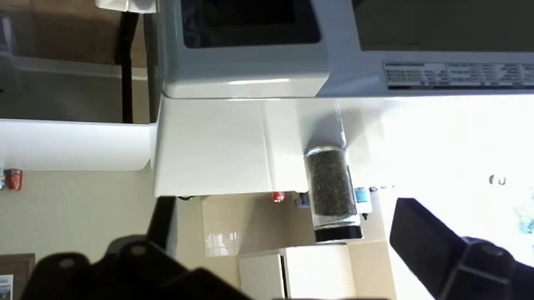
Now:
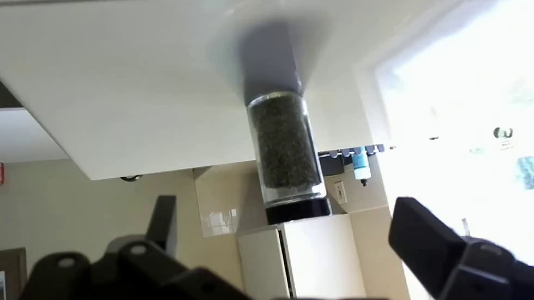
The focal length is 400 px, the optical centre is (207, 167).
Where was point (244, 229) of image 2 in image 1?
[246, 252]
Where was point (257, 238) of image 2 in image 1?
[258, 262]
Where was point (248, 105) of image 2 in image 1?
[306, 153]
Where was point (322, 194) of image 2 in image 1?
[358, 222]
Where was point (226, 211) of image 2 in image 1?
[226, 234]
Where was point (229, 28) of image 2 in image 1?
[316, 113]
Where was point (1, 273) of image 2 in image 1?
[10, 276]
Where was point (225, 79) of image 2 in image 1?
[298, 138]
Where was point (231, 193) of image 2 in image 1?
[232, 217]
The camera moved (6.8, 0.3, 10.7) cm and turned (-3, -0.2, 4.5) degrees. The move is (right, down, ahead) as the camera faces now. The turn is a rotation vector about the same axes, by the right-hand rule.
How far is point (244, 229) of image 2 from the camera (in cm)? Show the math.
Same point in image 1: (246, 252)
Lens distortion: small
Corrected for the turn = (246, 252) rotated by (3, 0.2, -4.5) degrees = (253, 227)
Parallax in x = 253 − 244 = 9 px, too small to triangulate
Estimated depth ≈ 258.6 cm
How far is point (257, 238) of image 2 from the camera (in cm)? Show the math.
Same point in image 1: (258, 262)
Lens distortion: small
Corrected for the turn = (258, 262) rotated by (3, 0.2, -4.5) degrees = (265, 236)
Parallax in x = 265 − 257 = 8 px, too small to triangulate
Estimated depth ≈ 228.1 cm
